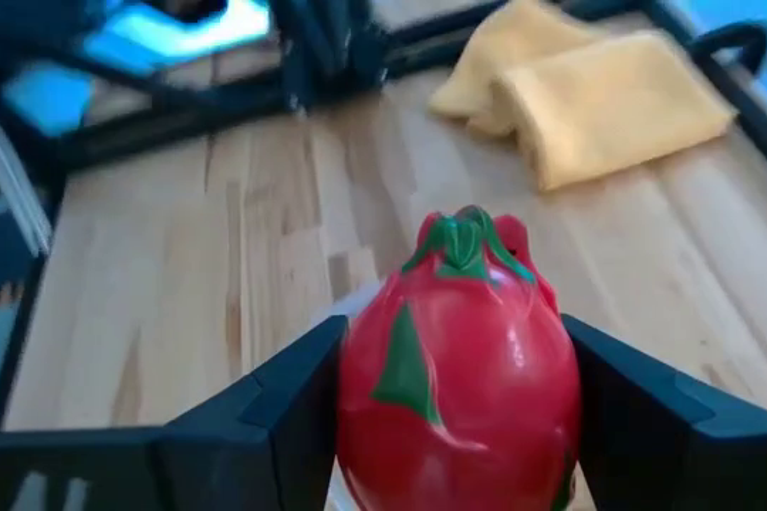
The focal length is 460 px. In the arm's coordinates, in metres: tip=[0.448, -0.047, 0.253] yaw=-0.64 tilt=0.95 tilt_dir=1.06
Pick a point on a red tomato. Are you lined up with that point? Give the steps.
Red tomato: at (460, 403)
Where the gripper would land if lowered straight down: (455, 336)
Offset right in the image ≈ 0.003 m
Offset up in the image ≈ -0.024 m
Image right, in the arm's axes = (cos(yaw), sin(yaw)) = (cos(-0.64), sin(-0.64)) = (0.802, -0.597)
Image up, in the arm's axes = (-sin(yaw), cos(yaw)) = (0.597, 0.802)
Move = offset right * image right + offset up * image up = 0.003 * (0.802, -0.597) + (-0.024) * (0.597, 0.802) = (-0.012, -0.021) m
New position = tip + move = (0.448, -0.047) + (-0.012, -0.021) = (0.436, -0.068) m
Distance to move = sqrt((-0.012)^2 + (-0.021)^2) = 0.024 m
Lined up (within 0.02 m)? 0.024 >= 0.02, so no
